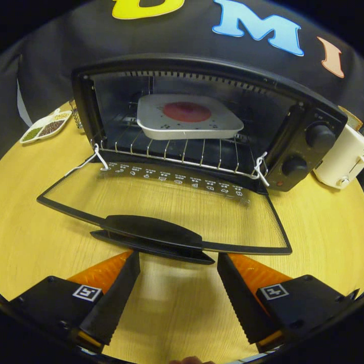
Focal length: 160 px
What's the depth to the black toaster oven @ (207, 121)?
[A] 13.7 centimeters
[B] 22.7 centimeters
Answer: [B]
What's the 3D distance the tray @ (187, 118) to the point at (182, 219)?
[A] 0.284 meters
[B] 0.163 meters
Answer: [B]
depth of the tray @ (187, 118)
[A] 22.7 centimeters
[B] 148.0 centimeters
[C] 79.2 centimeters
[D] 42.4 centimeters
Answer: [A]
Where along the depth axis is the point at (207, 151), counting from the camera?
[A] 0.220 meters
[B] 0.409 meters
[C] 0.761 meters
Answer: [A]
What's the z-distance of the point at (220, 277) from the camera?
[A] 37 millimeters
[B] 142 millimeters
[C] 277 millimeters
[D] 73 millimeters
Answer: [B]
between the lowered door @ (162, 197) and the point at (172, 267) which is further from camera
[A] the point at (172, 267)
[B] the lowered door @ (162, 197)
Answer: [B]
